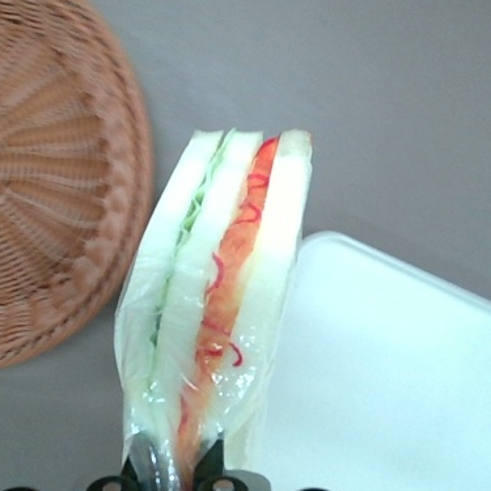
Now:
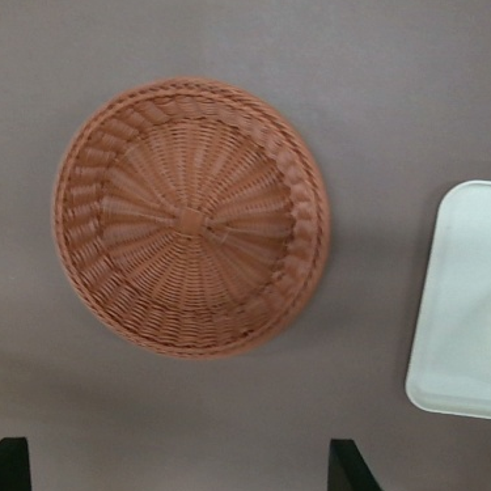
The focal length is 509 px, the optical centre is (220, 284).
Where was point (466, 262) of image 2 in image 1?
[303, 332]
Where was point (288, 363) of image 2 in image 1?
[45, 403]
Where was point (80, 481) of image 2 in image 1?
out of view
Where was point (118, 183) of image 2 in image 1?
out of view
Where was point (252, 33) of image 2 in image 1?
out of view
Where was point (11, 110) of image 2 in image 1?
out of view
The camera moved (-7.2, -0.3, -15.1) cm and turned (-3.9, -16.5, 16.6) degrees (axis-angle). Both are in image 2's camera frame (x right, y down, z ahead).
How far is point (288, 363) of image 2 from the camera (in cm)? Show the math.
Same point in image 1: (45, 403)
Lens distortion: small
Corrected for the turn = (45, 403) rotated by (3.9, 16.5, -16.6) degrees = (231, 385)
Disparity in x = 231 − 288 = -57 px
Pixels from centre = 231 − 220 = 11 px
Depth = (focal length × move right − pixels from centre × move ahead) ÷ disparity = (509 × (-7.2) − 11 × (-15.1)) ÷ (-57) = (-3664.8 − (-166.1)) ÷ (-57) = -3498.7 ÷ (-57) = 61.4 cm
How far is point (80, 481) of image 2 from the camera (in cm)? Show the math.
Same point in image 1: out of view, so can't triangulate
Estimated depth ≈ 70.8 cm
